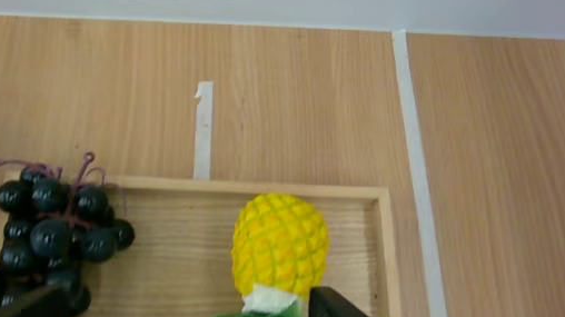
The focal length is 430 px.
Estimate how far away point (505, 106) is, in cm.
34.7
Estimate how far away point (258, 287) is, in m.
0.23
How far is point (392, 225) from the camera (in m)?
0.29
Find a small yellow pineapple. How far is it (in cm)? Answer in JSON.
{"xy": [280, 240], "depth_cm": 23.5}
